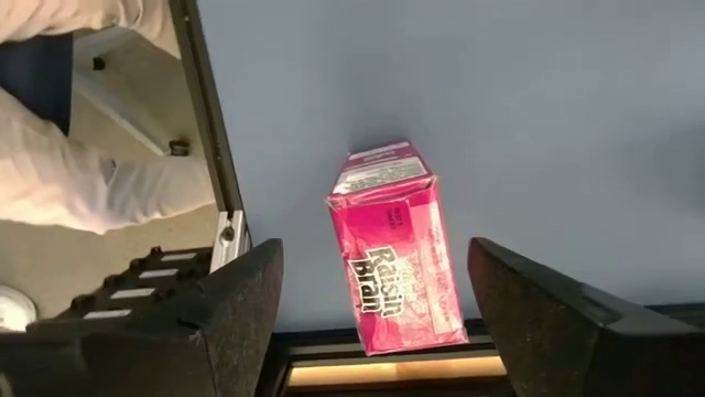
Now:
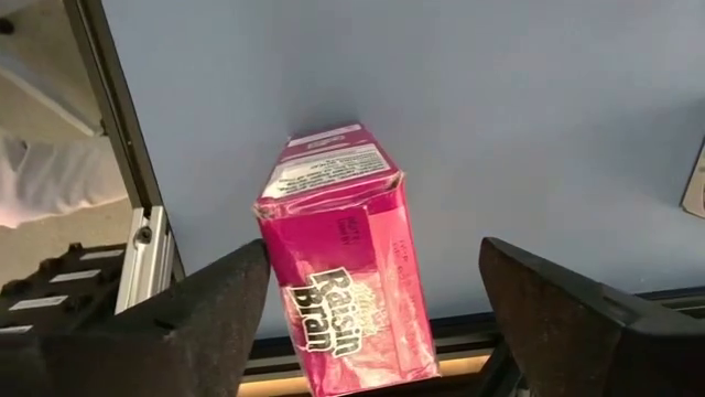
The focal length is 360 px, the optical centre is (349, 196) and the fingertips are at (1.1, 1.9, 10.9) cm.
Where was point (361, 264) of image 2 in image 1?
[403, 244]
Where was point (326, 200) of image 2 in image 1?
[379, 195]
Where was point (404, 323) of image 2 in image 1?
[437, 293]
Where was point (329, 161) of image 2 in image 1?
[382, 169]
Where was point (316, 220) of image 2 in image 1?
[371, 209]
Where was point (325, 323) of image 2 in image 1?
[376, 289]
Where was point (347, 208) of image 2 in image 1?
[394, 202]
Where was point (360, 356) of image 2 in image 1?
[402, 318]
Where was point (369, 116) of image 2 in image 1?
[415, 135]
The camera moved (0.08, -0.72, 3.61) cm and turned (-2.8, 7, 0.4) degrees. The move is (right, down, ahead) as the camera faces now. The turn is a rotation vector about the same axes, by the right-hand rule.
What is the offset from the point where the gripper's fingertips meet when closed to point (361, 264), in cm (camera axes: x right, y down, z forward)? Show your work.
In image 1: (403, 244)
Lens distortion: small
Corrected for the turn = (403, 244) rotated by (2.8, -7, -0.4) degrees = (359, 226)
Shift in y = 226 − 264 = -38 px
Pixels from centre = 226 − 196 = 30 px
Depth = (focal length × move down − pixels from centre × move ahead) ÷ shift = (360 × (-0.72) − 30 × 3.61) ÷ (-38) = (-259.2 − 108.3) ÷ (-38) = -367.5 ÷ (-38) = 9.7 cm
Right of the camera = (x − centre x) × depth ÷ focal length = (361 − 349) × 9.7 ÷ 360 = 0.3 cm
Down from the camera = (y − centre y) × depth ÷ focal length = (264 − 196) × 9.7 ÷ 360 = 1.8 cm
Offset = (right, down, depth) − fingertips = (0.3, 1.8, 9.7) − (1.1, 1.9, 10.9) = (-0.8, -0.1, -1.2) cm
Between the fingers? yes
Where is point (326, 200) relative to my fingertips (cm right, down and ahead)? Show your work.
In image 1: (379, 195)
Lens distortion: small
Corrected for the turn = (379, 195) rotated by (2.8, -7, -0.4) degrees = (335, 177)
Shift in y = 177 − 200 = -23 px
Pixels from centre = 177 − 196 = -19 px
Depth = (focal length × move down − pixels from centre × move ahead) ÷ shift = (360 × (-0.72) − (-19) × 3.61) ÷ (-23) = (-259.2 − (-68.59)) ÷ (-23) = -190.61 ÷ (-23) = 8.3 cm
Right of the camera = (x − centre x) × depth ÷ focal length = (326 − 349) × 8.3 ÷ 360 = -0.5 cm
Down from the camera = (y − centre y) × depth ÷ focal length = (200 − 196) × 8.3 ÷ 360 = 0.1 cm
Offset = (right, down, depth) − fingertips = (-0.5, 0.1, 8.3) − (1.1, 1.9, 10.9) = (-1.6, -1.8, -2.6) cm
Between the fingers? no
